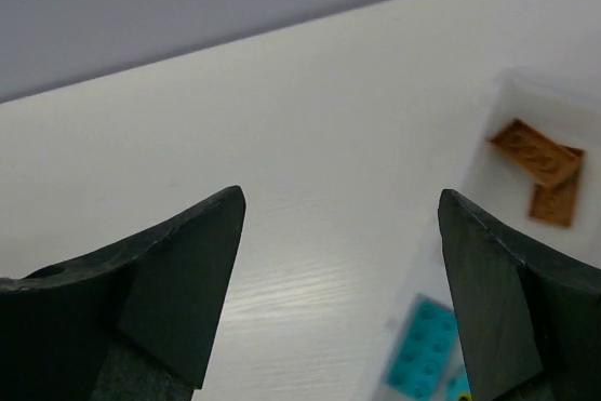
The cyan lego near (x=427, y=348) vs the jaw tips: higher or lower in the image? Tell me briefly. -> In the image, the cyan lego near (x=427, y=348) appears lower than the jaw tips.
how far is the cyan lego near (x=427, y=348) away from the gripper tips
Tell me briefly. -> 7.9 in from the fingertips.
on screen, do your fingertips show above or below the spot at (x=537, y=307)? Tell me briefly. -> The fingertips appear above the spot at (x=537, y=307) in the photo.
